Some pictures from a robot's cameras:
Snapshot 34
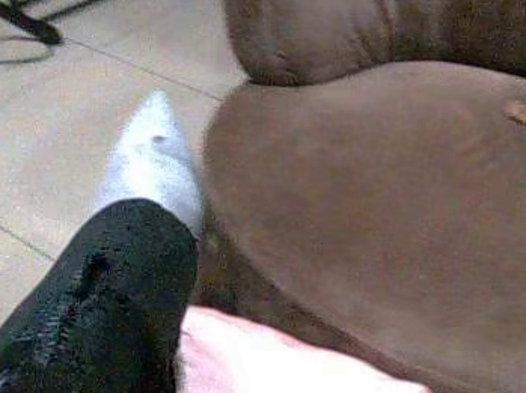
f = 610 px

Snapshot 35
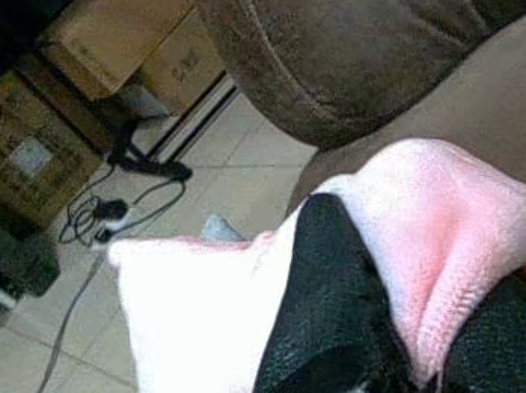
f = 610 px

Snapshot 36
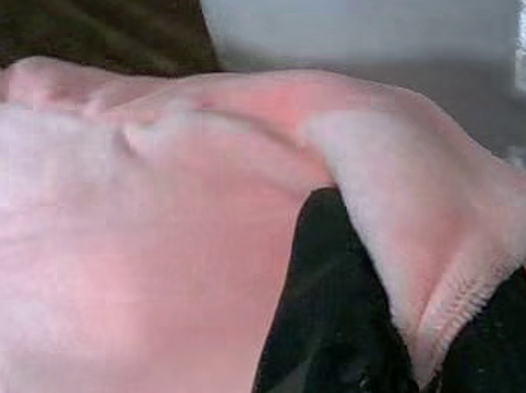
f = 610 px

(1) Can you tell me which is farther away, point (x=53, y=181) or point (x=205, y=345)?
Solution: Point (x=53, y=181)
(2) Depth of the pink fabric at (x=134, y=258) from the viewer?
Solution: About 5.0 inches
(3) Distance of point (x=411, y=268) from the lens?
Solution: About 2.5 inches
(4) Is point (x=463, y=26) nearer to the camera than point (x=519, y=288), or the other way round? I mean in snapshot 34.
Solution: Point (x=519, y=288)
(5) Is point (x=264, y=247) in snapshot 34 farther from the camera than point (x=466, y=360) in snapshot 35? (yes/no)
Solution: Yes
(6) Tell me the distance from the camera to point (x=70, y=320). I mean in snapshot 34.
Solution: About 2.8 inches
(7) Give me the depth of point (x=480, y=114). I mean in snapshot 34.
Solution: About 30.5 inches
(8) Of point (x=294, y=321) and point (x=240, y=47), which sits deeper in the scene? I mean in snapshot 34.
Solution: Point (x=240, y=47)
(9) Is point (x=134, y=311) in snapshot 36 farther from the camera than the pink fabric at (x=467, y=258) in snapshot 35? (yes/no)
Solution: Yes
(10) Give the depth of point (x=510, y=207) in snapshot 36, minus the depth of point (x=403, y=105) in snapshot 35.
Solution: -19.8 inches
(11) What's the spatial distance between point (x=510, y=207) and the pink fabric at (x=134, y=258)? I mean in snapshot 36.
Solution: About 3.1 inches
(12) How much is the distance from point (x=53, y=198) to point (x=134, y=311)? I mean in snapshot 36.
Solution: About 1.5 inches
